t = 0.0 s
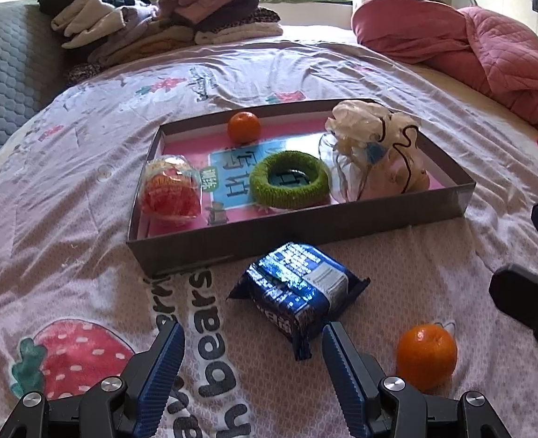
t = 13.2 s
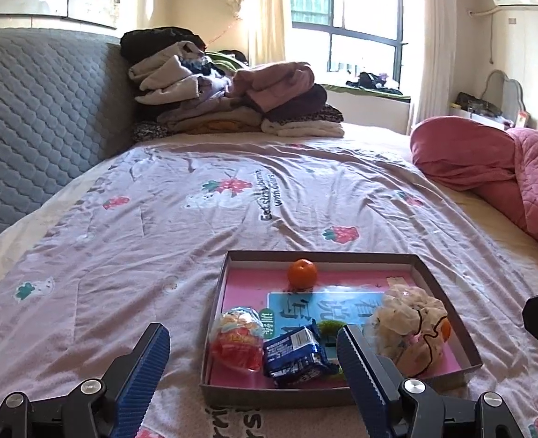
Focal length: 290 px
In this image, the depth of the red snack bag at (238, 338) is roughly 25.2 cm.
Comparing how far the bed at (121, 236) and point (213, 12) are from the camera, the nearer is the bed at (121, 236).
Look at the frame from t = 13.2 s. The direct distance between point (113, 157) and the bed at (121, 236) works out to 69.2 cm.
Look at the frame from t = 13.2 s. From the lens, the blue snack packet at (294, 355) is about 24.3 cm away.
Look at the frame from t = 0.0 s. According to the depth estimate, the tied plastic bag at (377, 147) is 21.2 cm from the camera.
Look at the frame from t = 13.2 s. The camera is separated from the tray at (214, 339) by 26.1 cm.
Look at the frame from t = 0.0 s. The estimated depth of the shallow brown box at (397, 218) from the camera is 21.9 cm.
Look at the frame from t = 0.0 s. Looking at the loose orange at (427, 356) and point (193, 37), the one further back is point (193, 37).
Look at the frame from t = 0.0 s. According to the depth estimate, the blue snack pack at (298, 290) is 15.3 cm from the camera.
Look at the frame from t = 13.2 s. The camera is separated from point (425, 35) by 218.1 cm.
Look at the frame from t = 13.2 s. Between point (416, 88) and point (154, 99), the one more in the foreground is point (154, 99).
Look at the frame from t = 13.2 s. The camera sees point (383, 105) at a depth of 272.5 cm.
